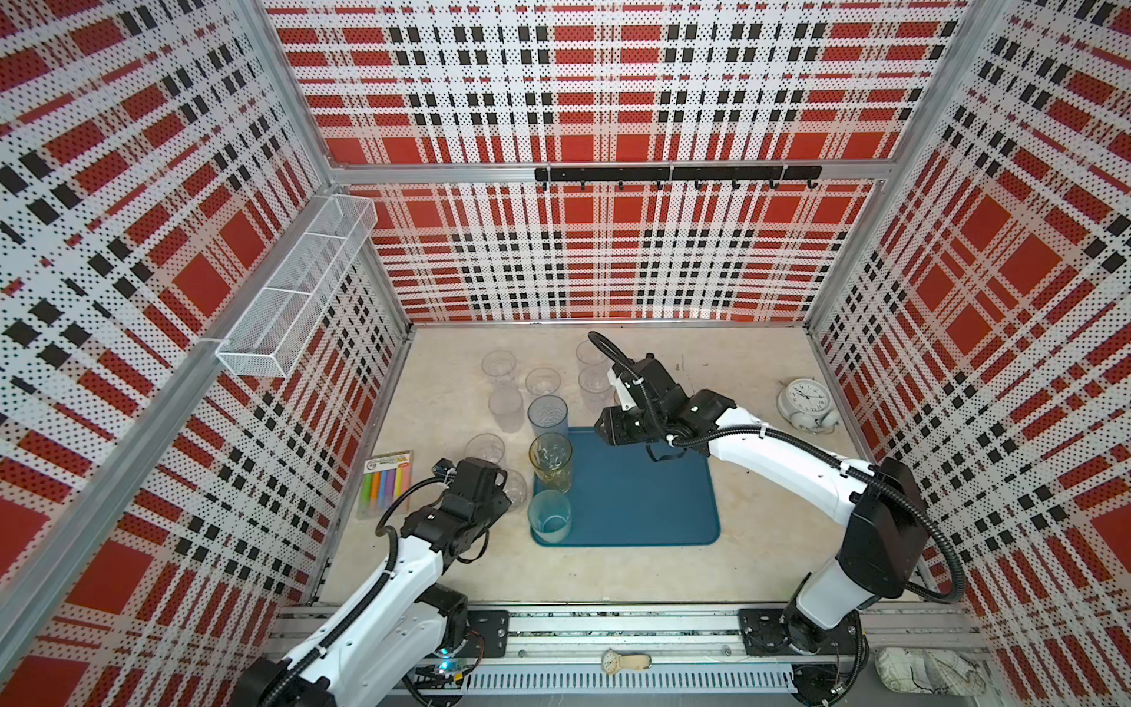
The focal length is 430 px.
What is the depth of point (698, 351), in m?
1.169
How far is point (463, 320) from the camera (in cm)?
128.2
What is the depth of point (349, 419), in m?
1.009
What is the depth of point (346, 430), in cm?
100.1
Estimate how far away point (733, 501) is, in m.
0.909
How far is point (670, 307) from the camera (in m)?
1.272
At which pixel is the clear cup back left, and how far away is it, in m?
(541, 381), 1.081 m
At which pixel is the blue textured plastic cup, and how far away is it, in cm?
(547, 413), 94.2 cm
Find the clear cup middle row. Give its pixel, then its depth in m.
(542, 381), 1.082 m
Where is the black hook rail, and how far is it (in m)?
(660, 175), 0.896 m
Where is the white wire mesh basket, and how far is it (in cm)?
(275, 329), 70.7 cm
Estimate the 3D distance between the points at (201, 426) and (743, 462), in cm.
76.4
